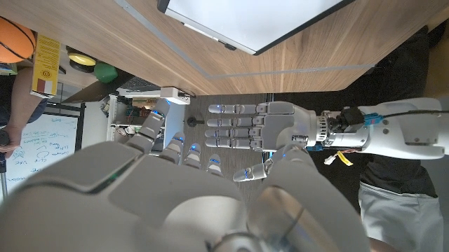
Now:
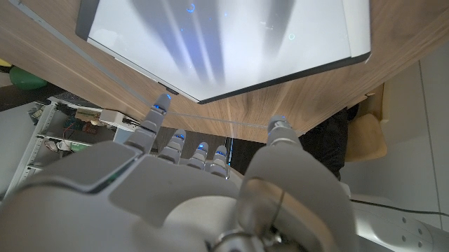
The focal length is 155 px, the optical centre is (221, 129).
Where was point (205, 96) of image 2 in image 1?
[262, 45]
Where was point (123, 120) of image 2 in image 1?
[179, 94]
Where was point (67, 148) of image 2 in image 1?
[133, 132]
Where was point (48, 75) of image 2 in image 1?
[123, 63]
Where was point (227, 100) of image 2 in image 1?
[284, 43]
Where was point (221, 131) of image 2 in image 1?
[269, 86]
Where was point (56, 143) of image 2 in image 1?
[124, 129]
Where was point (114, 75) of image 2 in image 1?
[176, 46]
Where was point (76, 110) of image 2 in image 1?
[132, 99]
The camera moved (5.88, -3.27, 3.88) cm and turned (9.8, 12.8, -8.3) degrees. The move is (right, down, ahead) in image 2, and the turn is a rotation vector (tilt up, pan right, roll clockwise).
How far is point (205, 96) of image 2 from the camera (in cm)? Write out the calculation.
Same point in image 1: (262, 45)
Lens distortion: small, but non-square pixels can throw off triangulation
Depth by eye ≈ 30.2 cm
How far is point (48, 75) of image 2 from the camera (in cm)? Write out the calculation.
Same point in image 1: (123, 63)
Lens distortion: small
Without the rotation = (123, 63) rotated by (-9.8, -12.8, 8.3) degrees = (86, 67)
Parallax in x = 86 − 48 = 38 px
Pixels from centre = 86 − 221 = -135 px
Depth = (focal length × move right − pixels from centre × move ahead) / parallax = (155 × 5.88 − (-135) × 3.88) / 38 = (911.4 − (-523.8)) / 38 = 1435.2 / 38 = 37.8 cm
